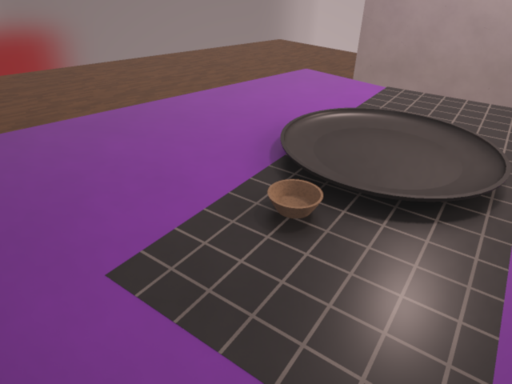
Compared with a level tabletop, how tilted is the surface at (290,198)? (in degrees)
2°
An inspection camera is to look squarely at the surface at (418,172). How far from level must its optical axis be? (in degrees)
90°
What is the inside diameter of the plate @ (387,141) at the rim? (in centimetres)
25 cm
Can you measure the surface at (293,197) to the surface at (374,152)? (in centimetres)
15 cm
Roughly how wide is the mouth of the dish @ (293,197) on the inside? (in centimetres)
5 cm
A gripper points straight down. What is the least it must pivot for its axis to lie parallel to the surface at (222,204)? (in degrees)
90°
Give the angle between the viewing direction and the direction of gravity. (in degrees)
59°
